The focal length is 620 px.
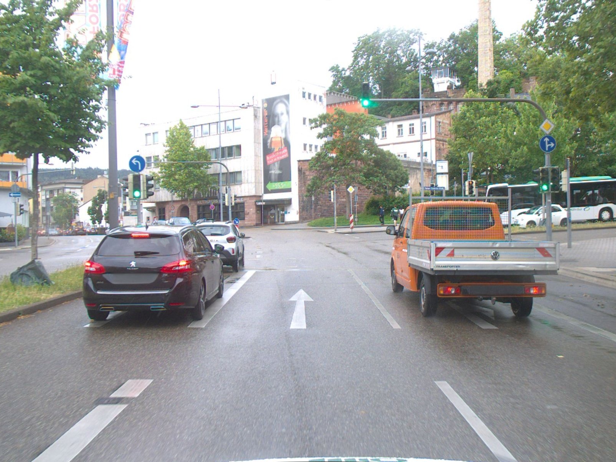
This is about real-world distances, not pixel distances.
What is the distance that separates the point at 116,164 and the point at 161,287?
445 inches

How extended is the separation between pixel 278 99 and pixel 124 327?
7231 cm

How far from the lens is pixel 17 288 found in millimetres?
12575

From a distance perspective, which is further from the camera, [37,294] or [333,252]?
[333,252]

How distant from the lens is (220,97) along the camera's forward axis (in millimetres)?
52503

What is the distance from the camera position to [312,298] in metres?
12.4

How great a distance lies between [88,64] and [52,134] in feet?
5.68

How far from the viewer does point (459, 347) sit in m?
8.28

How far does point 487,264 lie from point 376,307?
9.05ft

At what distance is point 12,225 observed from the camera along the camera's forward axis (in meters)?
50.9

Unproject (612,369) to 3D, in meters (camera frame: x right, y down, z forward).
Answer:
(3.39, 1.47, 6.83)

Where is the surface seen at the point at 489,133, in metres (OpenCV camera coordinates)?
(13.20, -6.73, 44.79)

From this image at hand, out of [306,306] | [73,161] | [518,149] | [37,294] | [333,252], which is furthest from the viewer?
[518,149]

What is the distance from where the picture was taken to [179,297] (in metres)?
8.95

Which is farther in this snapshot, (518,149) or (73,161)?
(518,149)

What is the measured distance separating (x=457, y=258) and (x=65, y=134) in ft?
27.7

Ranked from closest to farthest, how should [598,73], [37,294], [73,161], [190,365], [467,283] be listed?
[190,365] → [467,283] → [37,294] → [73,161] → [598,73]

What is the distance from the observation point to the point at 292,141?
7801 centimetres

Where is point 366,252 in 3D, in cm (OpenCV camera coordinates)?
(262, 90, 2767)

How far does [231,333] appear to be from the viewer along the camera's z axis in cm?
896

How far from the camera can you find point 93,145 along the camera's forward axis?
14727 millimetres

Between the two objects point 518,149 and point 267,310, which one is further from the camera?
point 518,149

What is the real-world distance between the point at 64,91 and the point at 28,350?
761 centimetres
